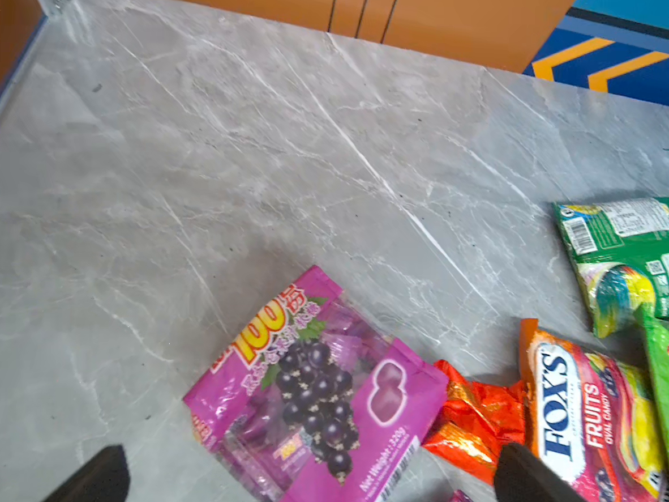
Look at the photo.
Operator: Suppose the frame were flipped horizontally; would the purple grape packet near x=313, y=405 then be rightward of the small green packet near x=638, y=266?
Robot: Yes
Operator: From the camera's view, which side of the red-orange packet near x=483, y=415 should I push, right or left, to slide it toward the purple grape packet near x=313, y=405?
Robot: Right
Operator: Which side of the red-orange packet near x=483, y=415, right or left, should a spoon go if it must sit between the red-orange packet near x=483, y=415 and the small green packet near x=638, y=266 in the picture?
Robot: Right
